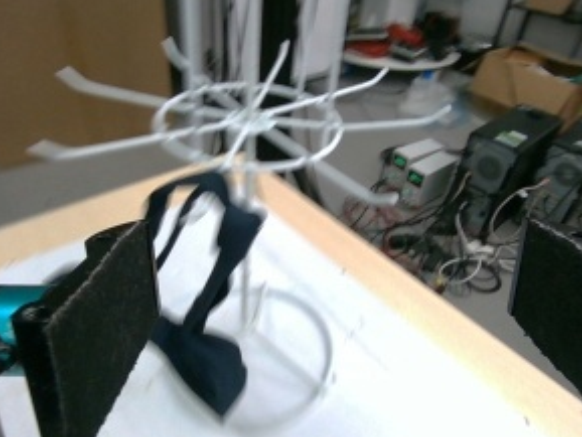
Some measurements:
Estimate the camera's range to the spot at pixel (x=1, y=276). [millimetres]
407 millimetres.
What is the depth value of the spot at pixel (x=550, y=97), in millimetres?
2094 millimetres.
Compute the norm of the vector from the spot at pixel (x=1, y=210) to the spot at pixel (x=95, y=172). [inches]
14.3 inches.
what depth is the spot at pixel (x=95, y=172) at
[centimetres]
174.7 centimetres.
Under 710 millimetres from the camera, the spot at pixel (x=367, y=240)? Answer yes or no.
No.
